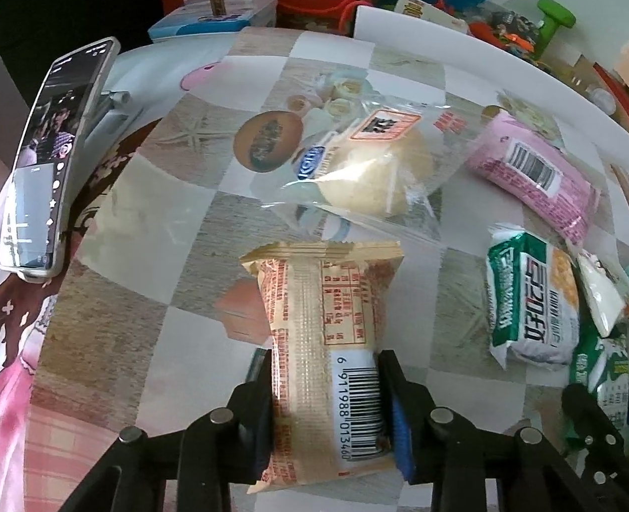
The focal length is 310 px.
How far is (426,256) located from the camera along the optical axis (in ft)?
0.494

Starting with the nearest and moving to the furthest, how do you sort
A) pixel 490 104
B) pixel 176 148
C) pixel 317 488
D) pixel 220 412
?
1. pixel 220 412
2. pixel 317 488
3. pixel 176 148
4. pixel 490 104

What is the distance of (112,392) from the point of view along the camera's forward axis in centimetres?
10.8

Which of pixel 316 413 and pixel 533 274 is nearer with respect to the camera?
pixel 316 413

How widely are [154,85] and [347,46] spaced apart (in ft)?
0.542

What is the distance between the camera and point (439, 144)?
0.415 feet

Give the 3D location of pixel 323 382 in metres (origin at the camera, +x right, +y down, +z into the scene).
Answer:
(0.003, 0.038, 0.088)

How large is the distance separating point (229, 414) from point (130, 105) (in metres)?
0.245

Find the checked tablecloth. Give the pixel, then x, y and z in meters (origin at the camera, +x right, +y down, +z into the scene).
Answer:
[169,287], at (-0.070, 0.014, 0.136)

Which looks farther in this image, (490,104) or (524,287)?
(490,104)

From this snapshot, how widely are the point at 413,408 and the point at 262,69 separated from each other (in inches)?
9.32

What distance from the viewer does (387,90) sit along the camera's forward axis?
0.196 meters

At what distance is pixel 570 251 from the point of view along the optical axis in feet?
0.496

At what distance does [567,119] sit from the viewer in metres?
0.229

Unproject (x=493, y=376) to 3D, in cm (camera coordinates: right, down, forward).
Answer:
(8.9, 5.9, 12.5)

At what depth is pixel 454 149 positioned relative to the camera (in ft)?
0.427

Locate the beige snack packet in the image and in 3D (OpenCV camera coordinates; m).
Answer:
(324, 362), at (0.003, 0.032, 0.090)

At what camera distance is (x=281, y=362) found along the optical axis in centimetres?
9.2

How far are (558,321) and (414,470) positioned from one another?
4.43 inches
